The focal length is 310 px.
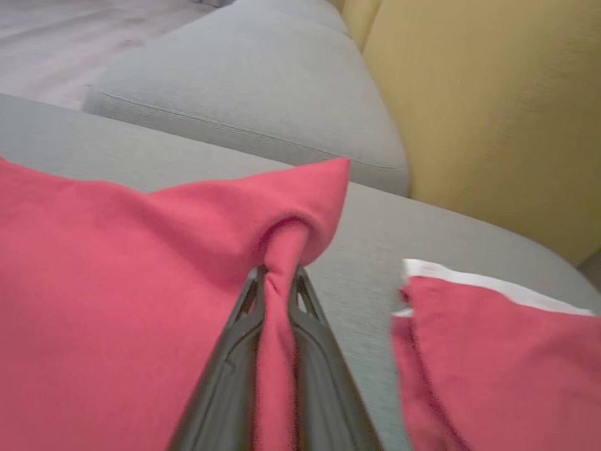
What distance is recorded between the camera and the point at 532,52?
403 millimetres

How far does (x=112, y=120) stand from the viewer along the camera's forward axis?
0.319 metres

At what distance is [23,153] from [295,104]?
0.392m

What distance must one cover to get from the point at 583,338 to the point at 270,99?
48.2 centimetres

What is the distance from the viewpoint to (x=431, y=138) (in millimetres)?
560

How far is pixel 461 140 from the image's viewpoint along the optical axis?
1.603 feet

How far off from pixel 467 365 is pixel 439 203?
39.0cm

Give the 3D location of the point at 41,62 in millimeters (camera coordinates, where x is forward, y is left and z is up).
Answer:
(1206, 1071, 681)

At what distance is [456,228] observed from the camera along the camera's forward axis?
35.5 centimetres

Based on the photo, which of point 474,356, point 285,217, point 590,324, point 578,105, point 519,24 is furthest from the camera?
point 519,24

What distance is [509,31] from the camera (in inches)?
17.62

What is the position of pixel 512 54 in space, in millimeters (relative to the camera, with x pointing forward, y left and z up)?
(431, -274, 221)

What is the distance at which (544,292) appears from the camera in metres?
0.300

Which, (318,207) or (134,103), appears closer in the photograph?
(318,207)

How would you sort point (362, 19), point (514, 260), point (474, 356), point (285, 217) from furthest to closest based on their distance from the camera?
point (362, 19)
point (514, 260)
point (474, 356)
point (285, 217)

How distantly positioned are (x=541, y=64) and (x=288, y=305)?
47.5 centimetres

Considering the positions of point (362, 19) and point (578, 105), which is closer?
point (578, 105)

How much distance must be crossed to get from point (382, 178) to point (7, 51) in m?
1.659

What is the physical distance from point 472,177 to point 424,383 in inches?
15.28

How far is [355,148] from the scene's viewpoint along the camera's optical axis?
508 mm

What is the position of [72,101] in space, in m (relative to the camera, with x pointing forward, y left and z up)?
(1.040, 0.800, 0.441)

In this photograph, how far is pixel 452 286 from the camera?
203 millimetres
